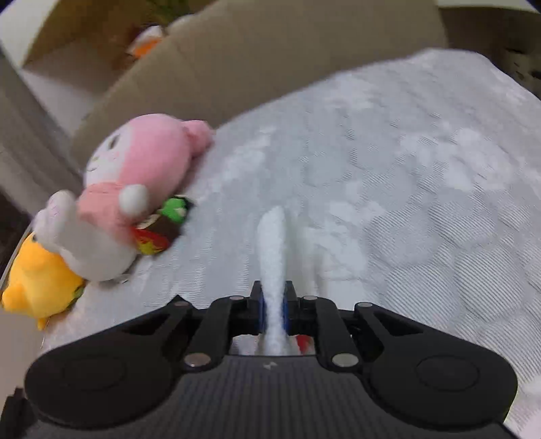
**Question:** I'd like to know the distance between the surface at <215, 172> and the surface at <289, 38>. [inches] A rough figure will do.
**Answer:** 16 in.

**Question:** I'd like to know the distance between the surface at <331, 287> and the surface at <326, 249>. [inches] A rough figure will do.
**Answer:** 2 in.

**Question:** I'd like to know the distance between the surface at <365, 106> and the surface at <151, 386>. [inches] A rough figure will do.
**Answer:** 19 in.

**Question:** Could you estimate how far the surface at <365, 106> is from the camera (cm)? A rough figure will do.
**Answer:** 39 cm.

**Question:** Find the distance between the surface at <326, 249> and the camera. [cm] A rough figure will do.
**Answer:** 26 cm.

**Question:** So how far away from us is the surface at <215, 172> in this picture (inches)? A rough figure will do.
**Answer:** 20 in.

